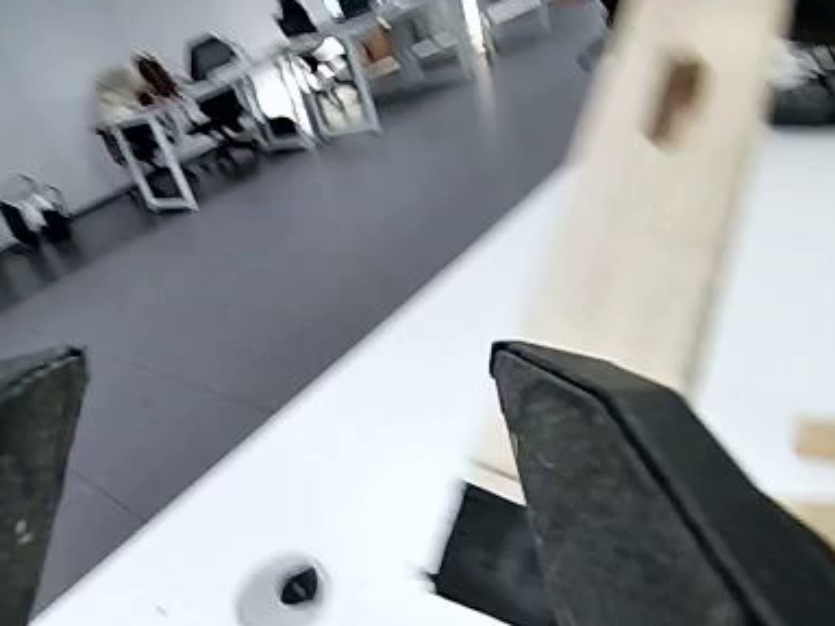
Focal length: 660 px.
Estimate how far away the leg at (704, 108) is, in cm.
15.0
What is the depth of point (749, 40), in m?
0.155
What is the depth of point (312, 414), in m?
0.536
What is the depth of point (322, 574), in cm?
37.9
